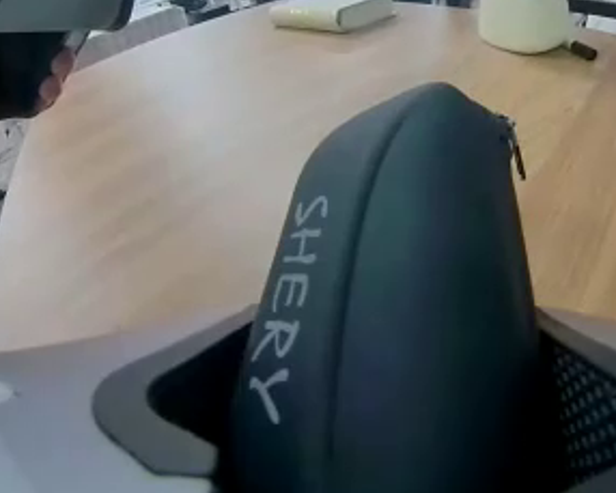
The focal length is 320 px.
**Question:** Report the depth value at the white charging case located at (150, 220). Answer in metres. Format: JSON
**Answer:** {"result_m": null}

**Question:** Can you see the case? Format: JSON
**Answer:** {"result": true}

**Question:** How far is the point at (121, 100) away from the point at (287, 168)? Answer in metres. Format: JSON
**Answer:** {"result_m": 0.38}

